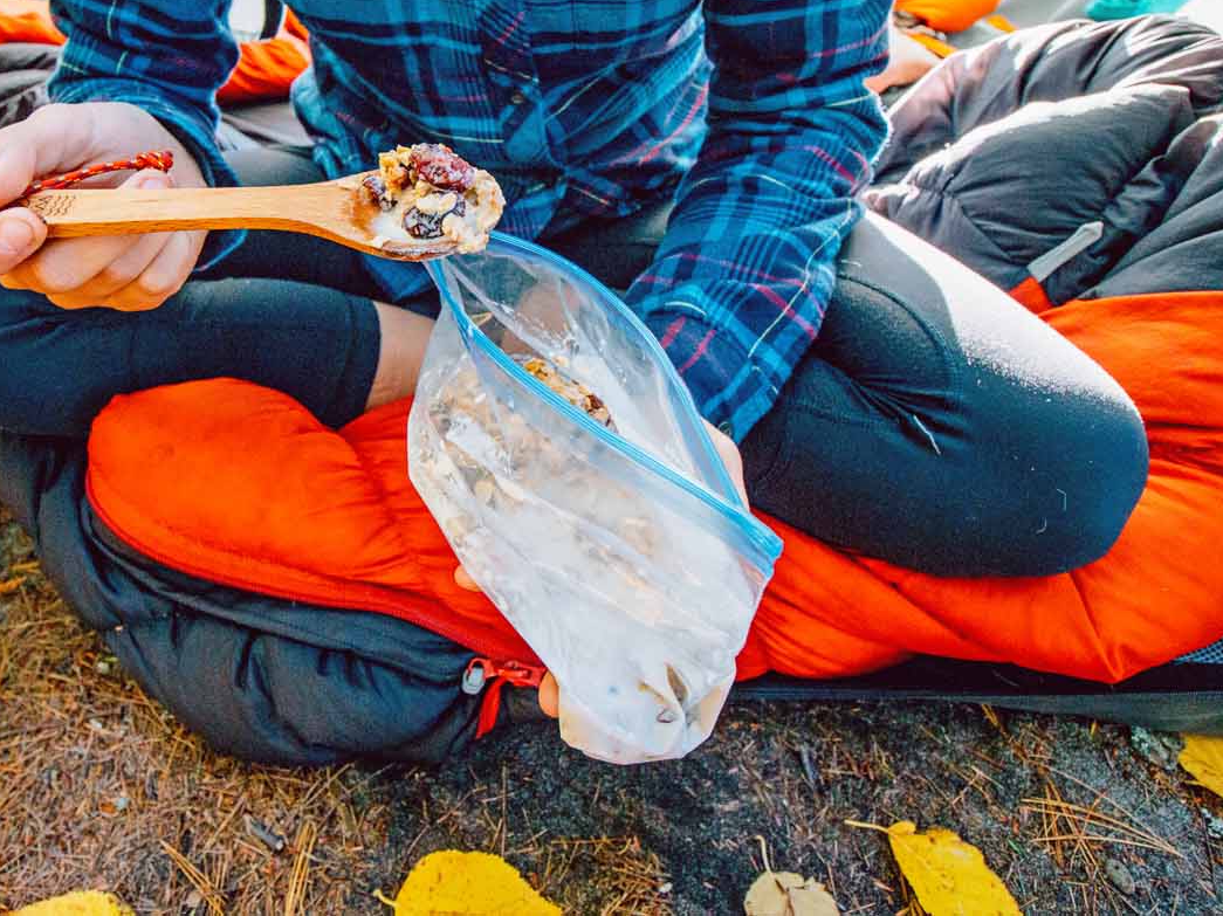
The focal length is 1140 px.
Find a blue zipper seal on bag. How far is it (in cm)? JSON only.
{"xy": [585, 421], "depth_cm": 33.1}
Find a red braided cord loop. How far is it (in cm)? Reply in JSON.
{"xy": [103, 169], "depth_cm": 36.7}
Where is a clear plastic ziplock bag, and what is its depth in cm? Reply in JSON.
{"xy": [585, 498], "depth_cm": 36.8}
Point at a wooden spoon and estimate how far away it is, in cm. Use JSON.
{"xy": [221, 212], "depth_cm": 34.7}
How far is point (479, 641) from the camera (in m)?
0.471
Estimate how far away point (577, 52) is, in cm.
45.7
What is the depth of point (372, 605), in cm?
47.8
